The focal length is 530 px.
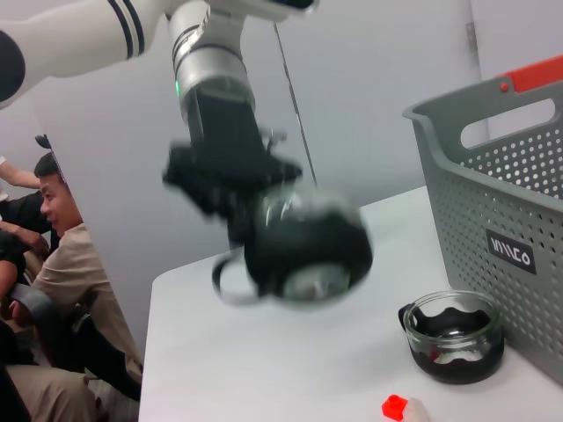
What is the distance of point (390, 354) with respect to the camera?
49.3 cm

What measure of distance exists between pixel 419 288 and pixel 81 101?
0.587 meters

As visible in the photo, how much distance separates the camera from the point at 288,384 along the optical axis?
491mm

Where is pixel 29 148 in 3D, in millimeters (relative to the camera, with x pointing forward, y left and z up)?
(2288, 1093, 278)

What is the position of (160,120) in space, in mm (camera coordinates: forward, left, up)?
(856, 202, 148)

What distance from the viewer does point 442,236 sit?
0.531 metres

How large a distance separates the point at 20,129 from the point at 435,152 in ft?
7.206

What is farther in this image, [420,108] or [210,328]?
[210,328]

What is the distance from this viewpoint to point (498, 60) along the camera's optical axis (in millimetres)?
805

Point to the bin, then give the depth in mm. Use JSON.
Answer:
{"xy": [510, 192], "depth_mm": 365}

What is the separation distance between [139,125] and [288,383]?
52.5 cm

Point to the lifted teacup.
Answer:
(303, 250)

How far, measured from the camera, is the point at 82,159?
0.860 metres

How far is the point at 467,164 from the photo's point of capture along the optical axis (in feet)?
1.865

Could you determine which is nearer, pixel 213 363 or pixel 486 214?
pixel 486 214

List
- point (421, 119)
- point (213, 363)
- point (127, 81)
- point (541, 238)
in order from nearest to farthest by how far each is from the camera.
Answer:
point (541, 238), point (421, 119), point (213, 363), point (127, 81)

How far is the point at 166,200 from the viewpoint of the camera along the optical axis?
0.893m

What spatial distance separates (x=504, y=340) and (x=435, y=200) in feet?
0.461

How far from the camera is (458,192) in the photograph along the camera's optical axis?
457 millimetres
